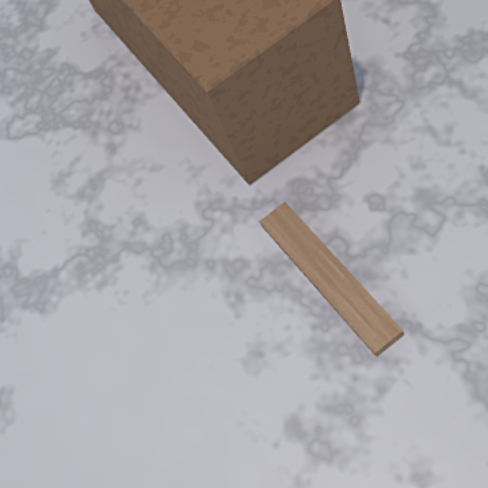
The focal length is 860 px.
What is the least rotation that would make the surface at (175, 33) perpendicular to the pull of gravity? 0°
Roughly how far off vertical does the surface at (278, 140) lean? 0°
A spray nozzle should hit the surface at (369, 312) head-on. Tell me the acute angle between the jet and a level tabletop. 90°
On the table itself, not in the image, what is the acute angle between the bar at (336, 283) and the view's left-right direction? 54°
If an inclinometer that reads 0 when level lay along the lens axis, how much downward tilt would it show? 61°
